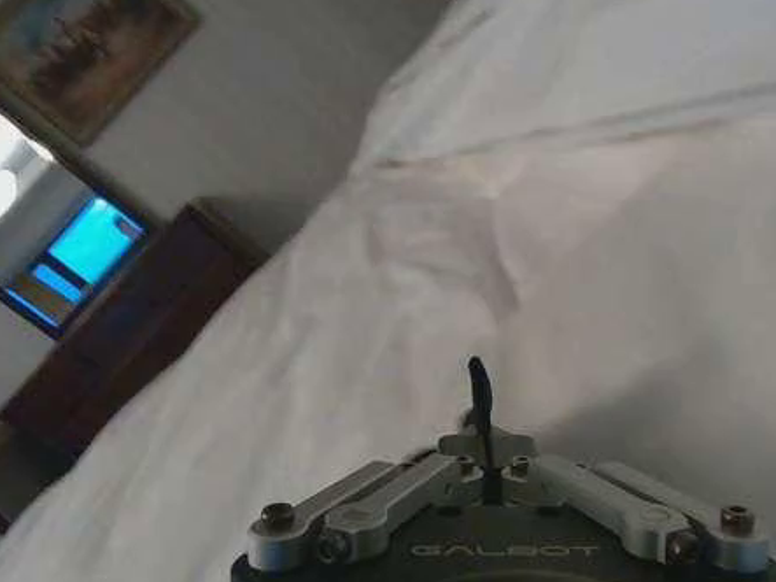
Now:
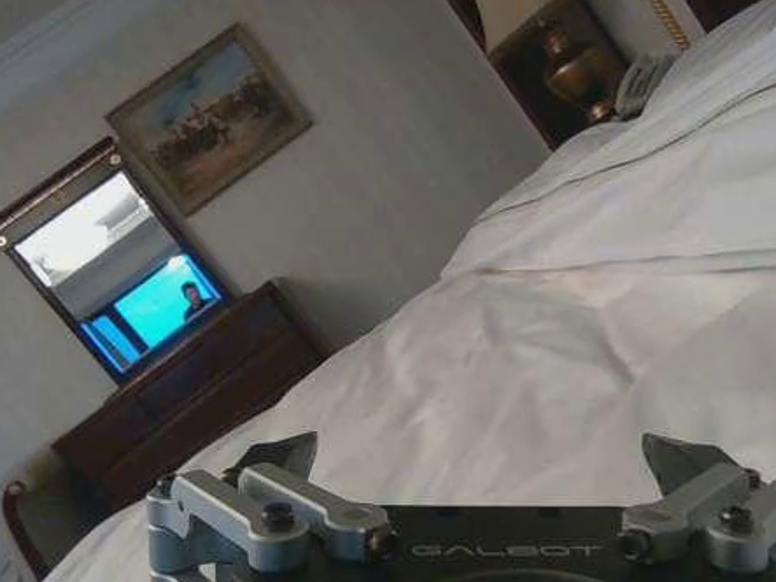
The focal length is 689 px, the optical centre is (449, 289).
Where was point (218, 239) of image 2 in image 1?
[123, 168]
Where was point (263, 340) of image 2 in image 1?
[194, 268]
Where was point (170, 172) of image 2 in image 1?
[52, 102]
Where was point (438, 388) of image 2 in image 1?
[315, 329]
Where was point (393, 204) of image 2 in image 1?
[306, 97]
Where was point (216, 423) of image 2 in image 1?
[164, 361]
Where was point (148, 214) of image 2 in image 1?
[46, 152]
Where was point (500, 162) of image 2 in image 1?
[413, 31]
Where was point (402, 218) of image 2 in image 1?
[319, 111]
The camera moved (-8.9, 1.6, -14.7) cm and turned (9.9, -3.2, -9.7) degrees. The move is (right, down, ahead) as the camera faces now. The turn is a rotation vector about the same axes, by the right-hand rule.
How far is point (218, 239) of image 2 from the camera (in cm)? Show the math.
Same point in image 1: (123, 168)
Lens distortion: small
Corrected for the turn = (123, 168) rotated by (-9.9, 3.2, 9.7) degrees = (189, 242)
Disparity in x = 189 - 218 = -29 px
Pixels from centre = 189 - 449 = -260 px
Depth = (focal length · move right - pixels from centre · move ahead) / disparity = (689 · (-8.9) - (-260) · (-14.7)) / (-29) = (-6132.1 - 3822) / (-29) = -9954.1 / (-29) = 343.2 cm
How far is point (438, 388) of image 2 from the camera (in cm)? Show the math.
Same point in image 1: (315, 329)
Lens distortion: small
Corrected for the turn = (315, 329) rotated by (-9.9, 3.2, 9.7) degrees = (337, 429)
Disparity in x = 337 - 438 = -101 px
Pixels from centre = 337 - 449 = -112 px
Depth = (focal length · move right - pixels from centre · move ahead) / disparity = (689 · (-8.9) - (-112) · (-14.7)) / (-101) = (-6132.1 - 1646.4) / (-101) = -7778.5 / (-101) = 77.0 cm
